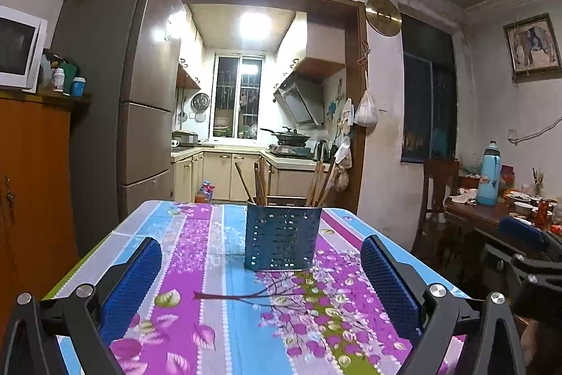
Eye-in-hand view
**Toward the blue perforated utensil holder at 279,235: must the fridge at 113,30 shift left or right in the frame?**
right

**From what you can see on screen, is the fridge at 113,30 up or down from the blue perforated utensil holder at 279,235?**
up

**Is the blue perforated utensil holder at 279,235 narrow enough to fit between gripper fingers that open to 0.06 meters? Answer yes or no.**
no

